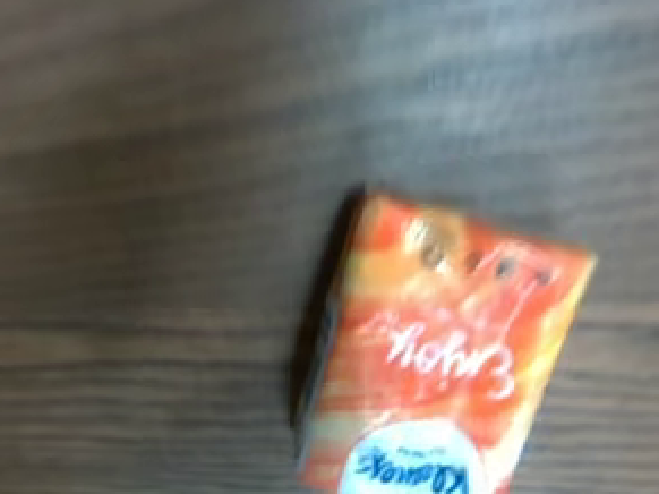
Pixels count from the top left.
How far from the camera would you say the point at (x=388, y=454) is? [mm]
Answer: Roughly 176 millimeters from the viewpoint.
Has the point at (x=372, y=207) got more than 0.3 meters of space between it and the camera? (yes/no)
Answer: no
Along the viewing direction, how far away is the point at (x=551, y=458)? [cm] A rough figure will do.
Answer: I'd estimate 21 centimeters.
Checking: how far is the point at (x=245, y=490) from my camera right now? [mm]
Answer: 207 millimeters or so.
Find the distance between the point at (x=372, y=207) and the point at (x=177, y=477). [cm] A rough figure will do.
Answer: Roughly 10 centimeters.
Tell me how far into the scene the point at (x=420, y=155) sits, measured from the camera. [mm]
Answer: Roughly 187 millimeters from the viewpoint.
